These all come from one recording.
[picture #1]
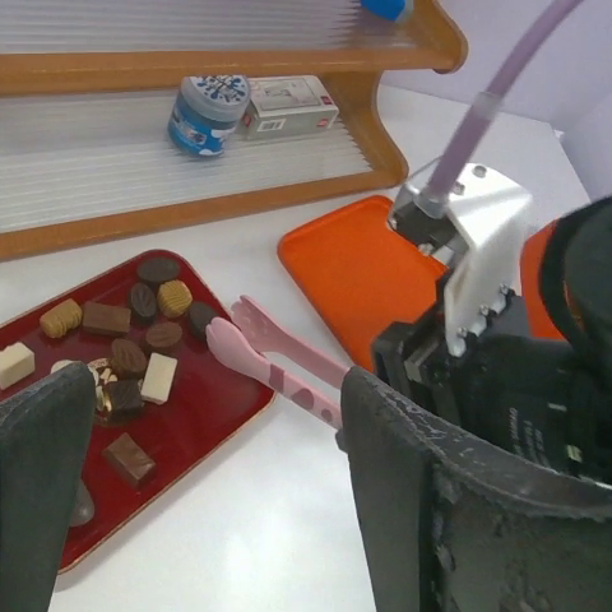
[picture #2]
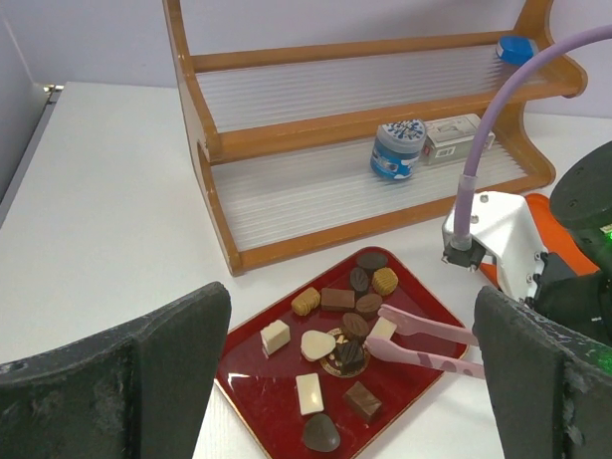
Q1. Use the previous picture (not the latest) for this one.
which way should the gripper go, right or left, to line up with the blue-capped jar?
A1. Left.

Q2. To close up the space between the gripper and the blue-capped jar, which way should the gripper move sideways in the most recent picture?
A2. Right.

